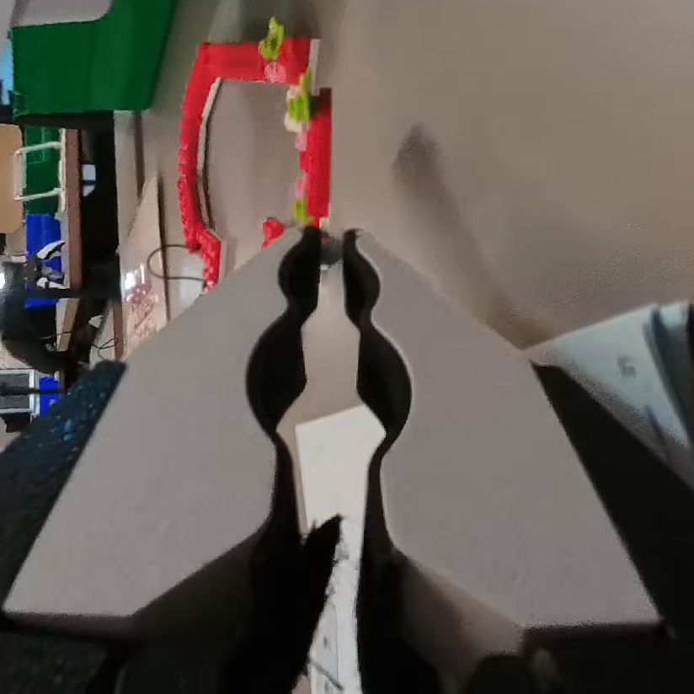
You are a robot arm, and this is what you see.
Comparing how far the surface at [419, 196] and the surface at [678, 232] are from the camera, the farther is the surface at [419, 196].
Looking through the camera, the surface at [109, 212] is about 192.5 centimetres away.
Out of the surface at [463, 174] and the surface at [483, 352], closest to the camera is the surface at [483, 352].
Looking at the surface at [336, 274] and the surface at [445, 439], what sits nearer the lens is the surface at [445, 439].
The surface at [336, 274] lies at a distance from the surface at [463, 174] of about 7.4 centimetres.
